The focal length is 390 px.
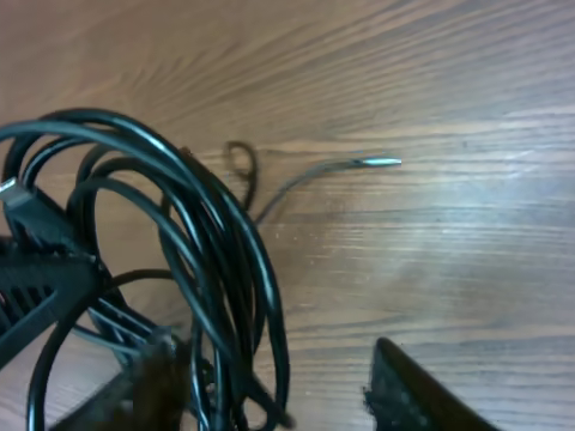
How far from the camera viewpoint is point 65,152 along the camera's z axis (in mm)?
554

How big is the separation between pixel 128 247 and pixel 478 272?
394 mm

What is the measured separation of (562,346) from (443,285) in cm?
9.0

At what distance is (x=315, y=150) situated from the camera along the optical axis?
378 mm

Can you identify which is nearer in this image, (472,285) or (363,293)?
(472,285)

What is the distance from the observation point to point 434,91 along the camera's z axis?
0.331m

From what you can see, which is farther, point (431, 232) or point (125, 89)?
point (125, 89)

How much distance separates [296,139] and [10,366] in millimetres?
577

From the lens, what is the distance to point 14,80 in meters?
0.620

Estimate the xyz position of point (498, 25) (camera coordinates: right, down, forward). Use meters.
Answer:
(0.170, -0.153, 0.311)

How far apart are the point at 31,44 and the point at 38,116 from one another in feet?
0.402

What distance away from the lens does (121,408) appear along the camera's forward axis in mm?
61

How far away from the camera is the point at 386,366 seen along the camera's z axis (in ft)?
0.264

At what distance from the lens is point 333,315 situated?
1.190 feet

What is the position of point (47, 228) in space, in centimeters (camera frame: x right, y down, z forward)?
(-10.0, 0.5, 15.9)

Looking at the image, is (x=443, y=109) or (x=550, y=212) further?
(x=443, y=109)

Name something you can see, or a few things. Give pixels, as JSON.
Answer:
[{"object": "cables", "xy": [192, 228]}]

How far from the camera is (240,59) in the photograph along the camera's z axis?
42.2 centimetres
